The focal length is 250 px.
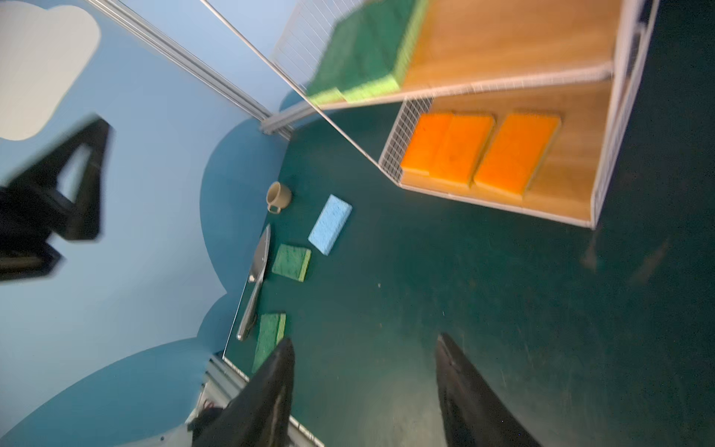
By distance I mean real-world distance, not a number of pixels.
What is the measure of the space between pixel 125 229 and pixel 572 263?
2.957ft

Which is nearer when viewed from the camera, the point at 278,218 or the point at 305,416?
the point at 305,416

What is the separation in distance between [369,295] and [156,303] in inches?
23.38

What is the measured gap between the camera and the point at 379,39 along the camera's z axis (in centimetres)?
26.2

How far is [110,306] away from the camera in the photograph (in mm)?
602

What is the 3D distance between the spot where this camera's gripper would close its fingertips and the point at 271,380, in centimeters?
3.4

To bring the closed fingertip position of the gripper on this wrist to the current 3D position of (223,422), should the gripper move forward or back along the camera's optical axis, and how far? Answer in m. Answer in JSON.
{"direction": "back", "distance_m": 0.035}

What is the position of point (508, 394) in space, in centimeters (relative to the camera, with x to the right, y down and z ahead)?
(18.3, 20.9, 30.4)

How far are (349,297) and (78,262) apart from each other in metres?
0.619

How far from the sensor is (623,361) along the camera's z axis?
25.7cm

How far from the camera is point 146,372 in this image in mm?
648

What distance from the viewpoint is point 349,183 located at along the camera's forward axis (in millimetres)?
628

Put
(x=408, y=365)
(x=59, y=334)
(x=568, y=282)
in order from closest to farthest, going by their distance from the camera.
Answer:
(x=568, y=282)
(x=408, y=365)
(x=59, y=334)

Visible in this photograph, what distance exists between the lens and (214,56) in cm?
71.0

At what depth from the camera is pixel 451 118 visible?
458mm

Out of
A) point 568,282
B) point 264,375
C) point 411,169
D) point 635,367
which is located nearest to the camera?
point 264,375

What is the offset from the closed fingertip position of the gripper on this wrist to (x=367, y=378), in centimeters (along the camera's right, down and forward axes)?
(1.6, 21.6, 33.2)

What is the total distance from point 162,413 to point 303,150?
2.609ft

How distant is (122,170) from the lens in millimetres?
625

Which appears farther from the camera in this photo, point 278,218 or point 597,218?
point 278,218

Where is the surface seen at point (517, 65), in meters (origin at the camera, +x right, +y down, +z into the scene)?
(0.114, -0.095, 0.178)

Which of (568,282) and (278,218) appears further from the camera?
(278,218)

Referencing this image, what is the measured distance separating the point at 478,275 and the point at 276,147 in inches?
31.32

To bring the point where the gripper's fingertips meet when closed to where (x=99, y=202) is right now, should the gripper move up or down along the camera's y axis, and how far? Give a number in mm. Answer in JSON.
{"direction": "up", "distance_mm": 55}

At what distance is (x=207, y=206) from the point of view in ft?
2.491

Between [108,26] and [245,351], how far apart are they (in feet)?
2.729

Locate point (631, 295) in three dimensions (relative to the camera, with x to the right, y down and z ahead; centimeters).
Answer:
(29.4, 8.6, 26.9)
